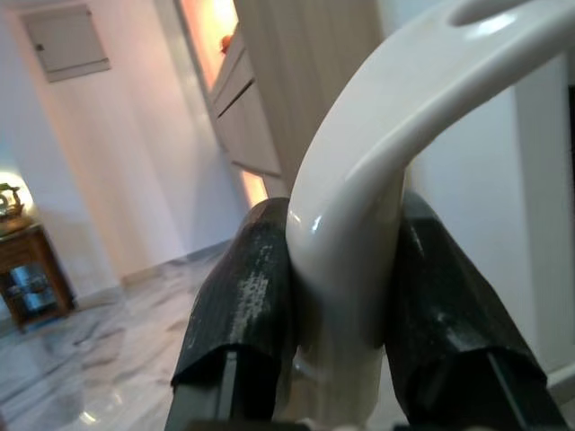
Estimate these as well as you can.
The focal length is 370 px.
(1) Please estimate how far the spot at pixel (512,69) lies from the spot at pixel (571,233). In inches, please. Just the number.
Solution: 42.2
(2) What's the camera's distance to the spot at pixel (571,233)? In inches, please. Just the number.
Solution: 35.7
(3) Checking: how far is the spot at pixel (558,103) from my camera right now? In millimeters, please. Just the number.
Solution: 833
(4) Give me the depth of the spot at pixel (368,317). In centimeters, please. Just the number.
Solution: 7.0
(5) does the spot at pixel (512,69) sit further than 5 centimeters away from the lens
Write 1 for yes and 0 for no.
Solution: 1
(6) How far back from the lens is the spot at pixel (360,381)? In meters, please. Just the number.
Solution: 0.078
